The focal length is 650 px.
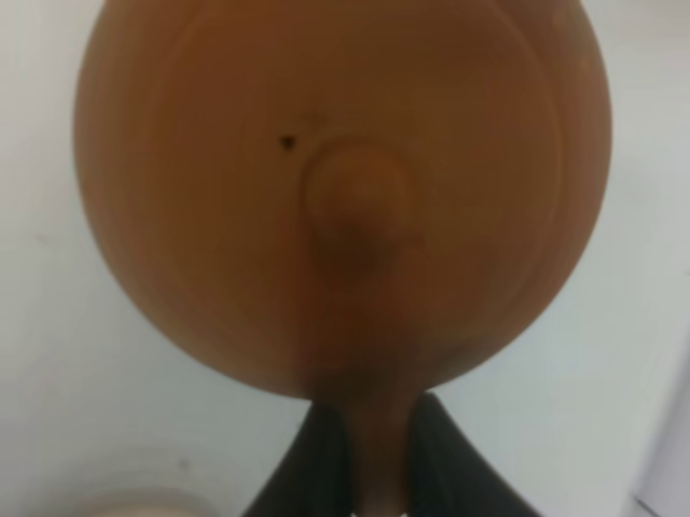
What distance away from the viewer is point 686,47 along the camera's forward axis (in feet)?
1.093

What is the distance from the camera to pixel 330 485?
0.087m

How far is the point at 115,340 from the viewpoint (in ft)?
0.765

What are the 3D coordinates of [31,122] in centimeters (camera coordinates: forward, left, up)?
(19.0, 9.0, 4.1)

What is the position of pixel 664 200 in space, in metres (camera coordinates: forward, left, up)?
(0.374, -0.184, 0.035)

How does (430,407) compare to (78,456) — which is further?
(78,456)

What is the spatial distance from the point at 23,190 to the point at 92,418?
90 mm

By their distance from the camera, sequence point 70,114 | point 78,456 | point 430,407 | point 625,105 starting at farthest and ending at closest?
1. point 625,105
2. point 78,456
3. point 70,114
4. point 430,407

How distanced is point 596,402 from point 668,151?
164 mm

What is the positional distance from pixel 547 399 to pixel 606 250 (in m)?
0.095

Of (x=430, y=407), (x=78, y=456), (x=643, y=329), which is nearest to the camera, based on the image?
(x=430, y=407)

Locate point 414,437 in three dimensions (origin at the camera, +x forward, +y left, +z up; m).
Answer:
(0.100, -0.011, -0.027)

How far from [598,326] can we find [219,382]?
0.781 feet

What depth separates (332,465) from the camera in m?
0.091

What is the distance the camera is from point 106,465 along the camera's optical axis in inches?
9.91

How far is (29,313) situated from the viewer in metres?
0.212

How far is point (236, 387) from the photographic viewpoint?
270 millimetres

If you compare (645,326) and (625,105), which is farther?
(645,326)

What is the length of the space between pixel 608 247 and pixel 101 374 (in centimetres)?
27.2

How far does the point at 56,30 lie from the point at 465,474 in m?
0.165

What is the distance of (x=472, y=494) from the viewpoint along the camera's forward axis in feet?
0.269

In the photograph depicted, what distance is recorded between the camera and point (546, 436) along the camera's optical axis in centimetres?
40.5

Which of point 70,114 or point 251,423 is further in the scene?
point 251,423
